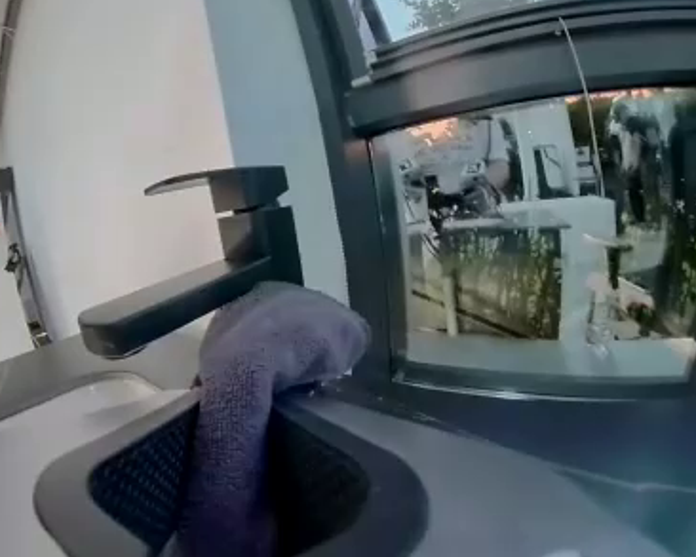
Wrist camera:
the spot at (246, 371) to the cloth located at (229, 474) straight line - 3.7 cm
nearer of the spot at (246, 371) and the spot at (4, 339) - the spot at (246, 371)
the cloth located at (229, 474) observed depth - 8.2 cm
the spot at (196, 139) z distance from camera - 28.8 cm
nearer item, the spot at (339, 173) vs the spot at (149, 172) - the spot at (149, 172)
less depth (the spot at (170, 365) vs the spot at (406, 63)) - the spot at (170, 365)
